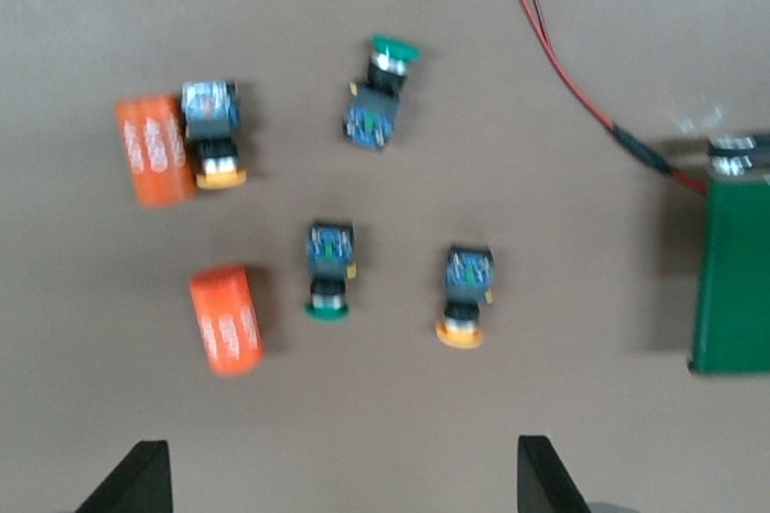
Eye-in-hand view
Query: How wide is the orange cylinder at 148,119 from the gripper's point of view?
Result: 42 millimetres.
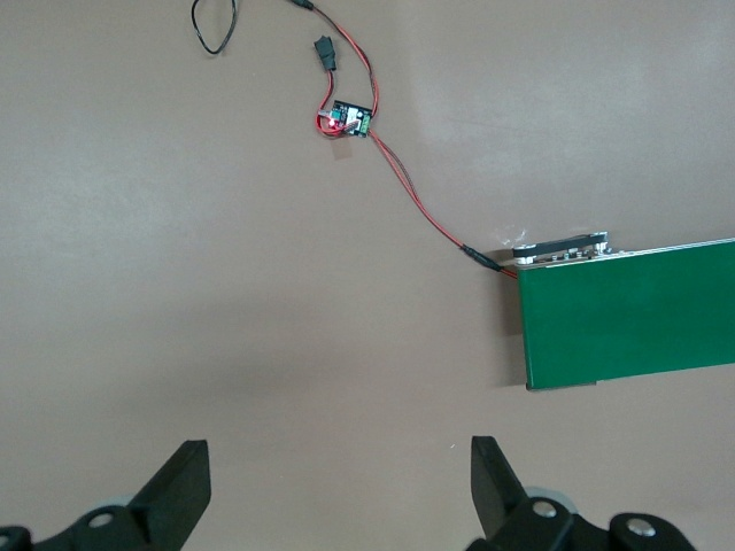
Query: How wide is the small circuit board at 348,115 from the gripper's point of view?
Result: 48 millimetres.
